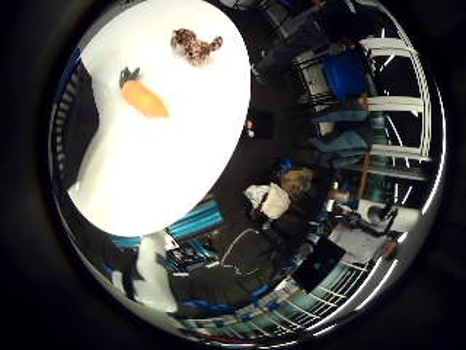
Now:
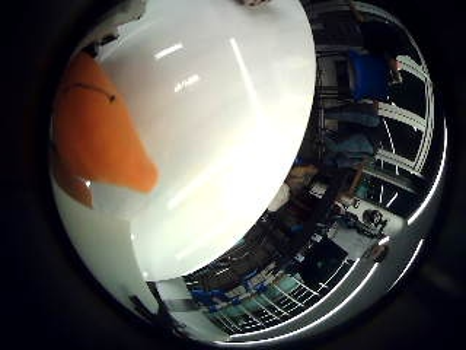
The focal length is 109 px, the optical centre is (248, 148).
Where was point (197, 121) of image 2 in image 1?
[176, 115]
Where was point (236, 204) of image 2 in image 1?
[194, 157]
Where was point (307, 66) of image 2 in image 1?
[238, 82]
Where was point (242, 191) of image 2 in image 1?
[197, 149]
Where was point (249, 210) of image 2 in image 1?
[204, 165]
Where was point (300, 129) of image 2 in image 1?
[236, 118]
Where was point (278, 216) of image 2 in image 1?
[283, 226]
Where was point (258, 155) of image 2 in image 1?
[204, 130]
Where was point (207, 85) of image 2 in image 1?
[180, 103]
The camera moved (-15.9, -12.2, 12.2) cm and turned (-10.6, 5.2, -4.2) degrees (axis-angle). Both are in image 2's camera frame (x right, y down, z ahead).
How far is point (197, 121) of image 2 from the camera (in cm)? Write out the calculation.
In image 1: (176, 115)
Lens distortion: too large to triangulate
Depth ≈ 9.1 cm
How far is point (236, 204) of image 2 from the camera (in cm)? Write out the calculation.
In image 1: (194, 157)
Lens distortion: too large to triangulate
Depth ≈ 14.9 cm
